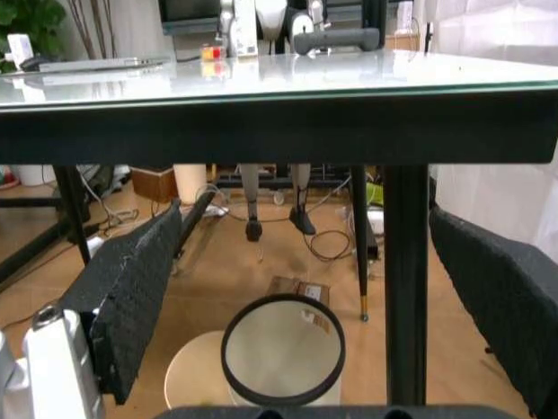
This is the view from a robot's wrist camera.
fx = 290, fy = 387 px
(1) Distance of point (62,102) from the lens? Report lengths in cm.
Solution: 26
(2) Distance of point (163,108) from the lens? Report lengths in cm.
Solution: 24
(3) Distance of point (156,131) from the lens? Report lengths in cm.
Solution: 25
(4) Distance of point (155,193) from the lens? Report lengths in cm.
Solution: 222
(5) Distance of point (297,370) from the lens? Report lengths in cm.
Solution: 66
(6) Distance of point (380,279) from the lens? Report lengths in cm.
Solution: 143
